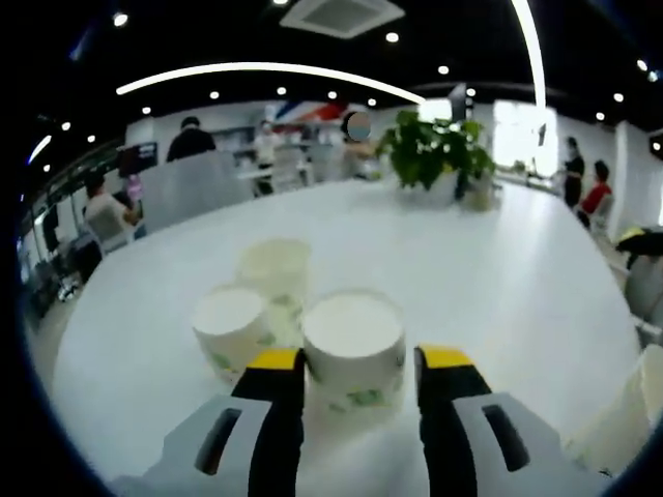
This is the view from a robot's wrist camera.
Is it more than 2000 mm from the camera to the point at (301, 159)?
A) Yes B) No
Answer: A)
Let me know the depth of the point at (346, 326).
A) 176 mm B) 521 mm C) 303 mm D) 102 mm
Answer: D)
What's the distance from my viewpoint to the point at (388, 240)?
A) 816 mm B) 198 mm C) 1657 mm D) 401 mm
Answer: D)
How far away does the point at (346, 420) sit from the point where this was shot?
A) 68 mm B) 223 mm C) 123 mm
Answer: C)
